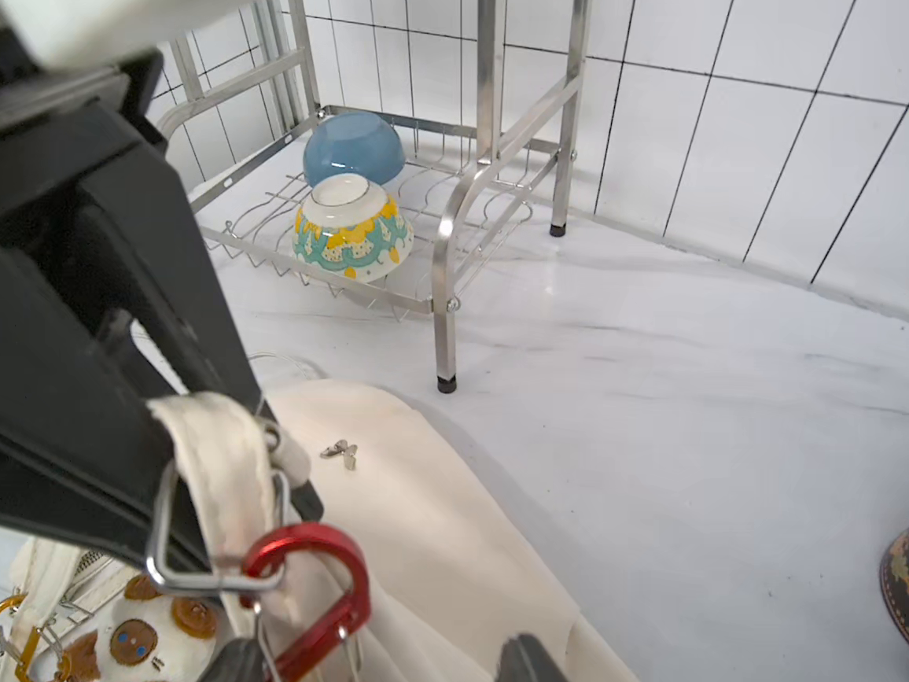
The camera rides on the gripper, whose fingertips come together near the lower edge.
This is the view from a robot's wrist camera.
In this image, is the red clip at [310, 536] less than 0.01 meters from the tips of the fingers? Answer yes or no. no
